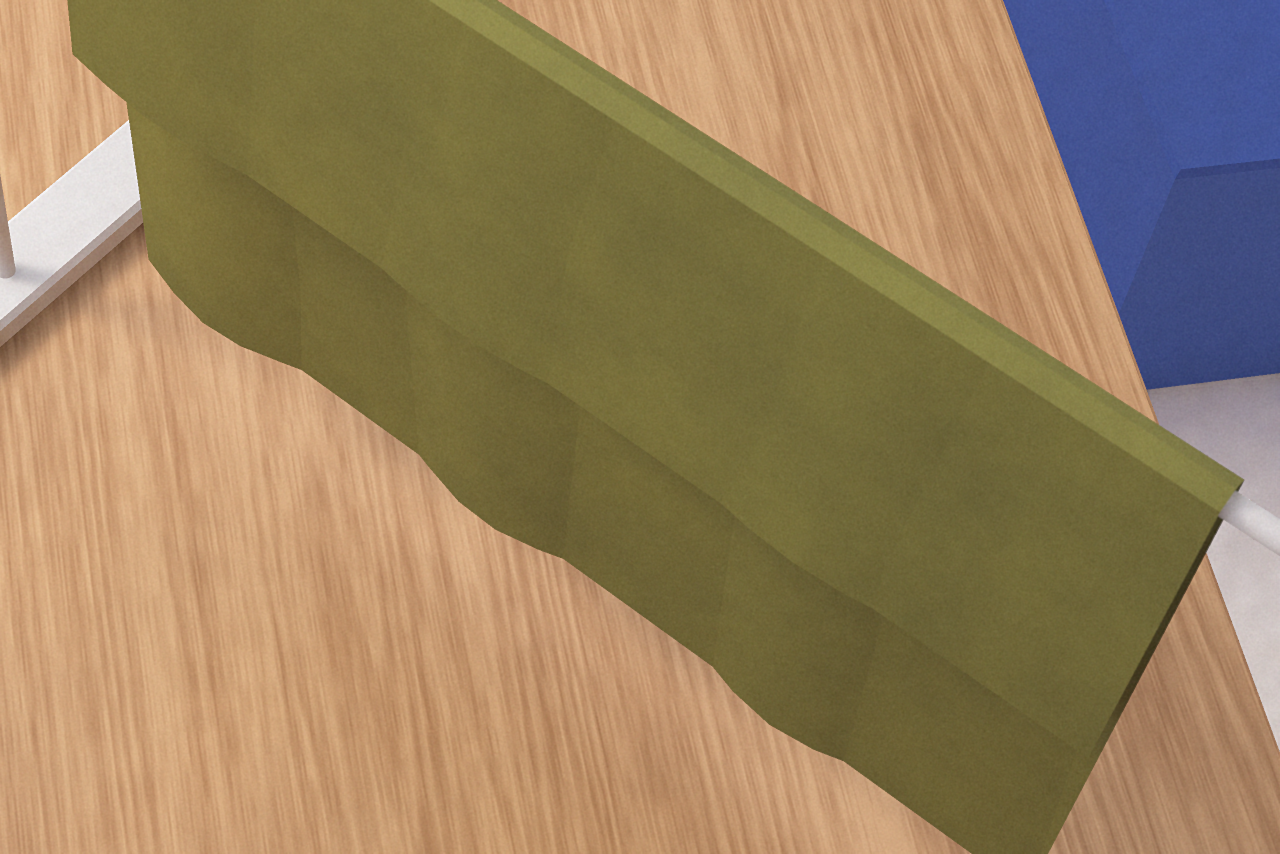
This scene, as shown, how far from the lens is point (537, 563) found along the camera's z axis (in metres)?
0.88

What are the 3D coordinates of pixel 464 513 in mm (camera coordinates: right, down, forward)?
(-58, 28, 887)

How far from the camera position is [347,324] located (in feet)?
2.65

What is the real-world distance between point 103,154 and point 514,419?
0.803 ft

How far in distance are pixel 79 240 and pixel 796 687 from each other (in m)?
0.31

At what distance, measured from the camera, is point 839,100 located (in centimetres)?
100.1

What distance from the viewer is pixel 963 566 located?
0.65 m

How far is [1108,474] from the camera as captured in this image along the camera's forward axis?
0.59m

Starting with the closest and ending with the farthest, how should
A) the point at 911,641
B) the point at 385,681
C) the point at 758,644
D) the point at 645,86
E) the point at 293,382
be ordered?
the point at 911,641 < the point at 758,644 < the point at 385,681 < the point at 293,382 < the point at 645,86

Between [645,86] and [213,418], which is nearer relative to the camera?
[213,418]

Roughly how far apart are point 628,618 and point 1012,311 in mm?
189

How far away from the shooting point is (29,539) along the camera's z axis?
0.87m

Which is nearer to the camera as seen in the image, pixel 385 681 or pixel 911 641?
pixel 911 641

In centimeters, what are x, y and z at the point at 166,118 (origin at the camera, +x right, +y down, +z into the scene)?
(-13.0, -8.5, 74.2)

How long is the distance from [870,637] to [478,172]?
170 millimetres

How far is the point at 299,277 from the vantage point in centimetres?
80.6

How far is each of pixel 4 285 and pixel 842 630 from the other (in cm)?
33.4

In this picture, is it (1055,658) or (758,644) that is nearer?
(1055,658)

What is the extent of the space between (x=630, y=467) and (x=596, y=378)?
0.06 meters

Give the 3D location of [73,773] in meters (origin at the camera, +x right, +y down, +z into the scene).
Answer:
(-0.173, 0.106, 0.823)

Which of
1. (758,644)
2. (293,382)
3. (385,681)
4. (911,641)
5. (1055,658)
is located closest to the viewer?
(1055,658)

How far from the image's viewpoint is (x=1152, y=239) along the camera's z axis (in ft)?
5.40

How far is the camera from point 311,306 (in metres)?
0.81
